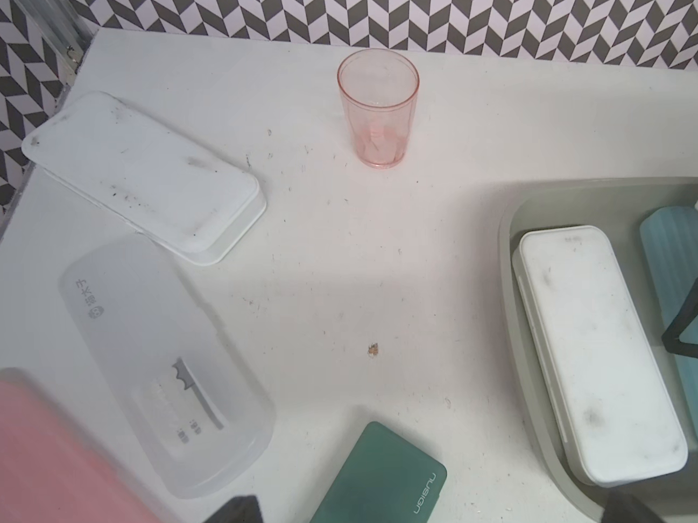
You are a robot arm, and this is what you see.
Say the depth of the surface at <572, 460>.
around 23.9cm
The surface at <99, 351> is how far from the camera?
around 31.8cm
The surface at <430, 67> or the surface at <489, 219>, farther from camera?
the surface at <430, 67>
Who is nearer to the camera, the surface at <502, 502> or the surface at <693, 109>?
the surface at <502, 502>
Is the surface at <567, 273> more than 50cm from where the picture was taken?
nope
